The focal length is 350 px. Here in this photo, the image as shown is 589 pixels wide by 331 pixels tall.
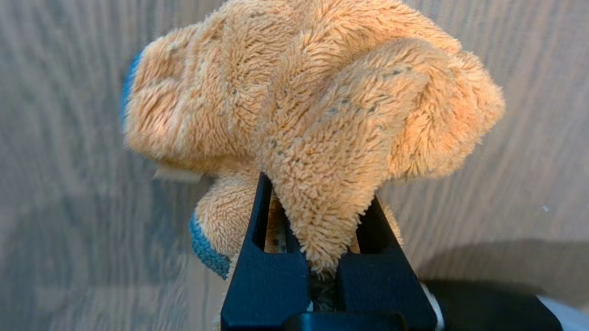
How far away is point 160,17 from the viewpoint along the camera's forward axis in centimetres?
13.1

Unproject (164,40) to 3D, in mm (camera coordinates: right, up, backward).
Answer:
(-50, 48, -129)

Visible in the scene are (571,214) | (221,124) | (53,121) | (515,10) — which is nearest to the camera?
(221,124)

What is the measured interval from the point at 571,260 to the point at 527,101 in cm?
13.1

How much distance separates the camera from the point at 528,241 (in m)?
0.23

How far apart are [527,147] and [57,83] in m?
0.23

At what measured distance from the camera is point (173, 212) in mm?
168

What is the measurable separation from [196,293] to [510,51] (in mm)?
204

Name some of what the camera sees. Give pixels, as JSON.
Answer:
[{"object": "cloth", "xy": [311, 96]}]

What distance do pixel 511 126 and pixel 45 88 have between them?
0.22m

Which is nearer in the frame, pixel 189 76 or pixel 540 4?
pixel 189 76

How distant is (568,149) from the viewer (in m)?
0.20

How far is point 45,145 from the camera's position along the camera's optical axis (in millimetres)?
143

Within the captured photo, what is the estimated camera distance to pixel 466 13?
156mm

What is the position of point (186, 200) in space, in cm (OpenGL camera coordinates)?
(-5.3, -1.7, -16.7)

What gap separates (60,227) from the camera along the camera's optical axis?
16.0cm

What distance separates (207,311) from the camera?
7.85 inches

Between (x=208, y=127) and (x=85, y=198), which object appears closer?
(x=208, y=127)
